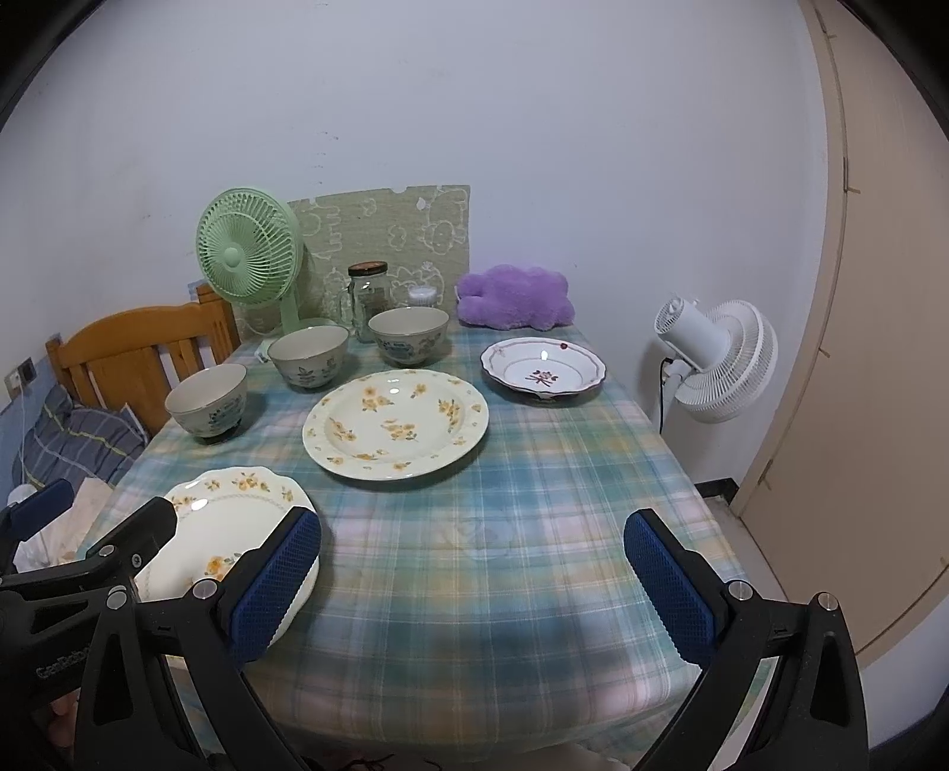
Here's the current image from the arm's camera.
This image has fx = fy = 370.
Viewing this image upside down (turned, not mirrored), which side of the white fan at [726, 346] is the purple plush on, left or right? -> Right.
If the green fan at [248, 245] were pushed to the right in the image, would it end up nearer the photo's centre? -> Yes.
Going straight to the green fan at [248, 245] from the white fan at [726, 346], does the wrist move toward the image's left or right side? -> Left.
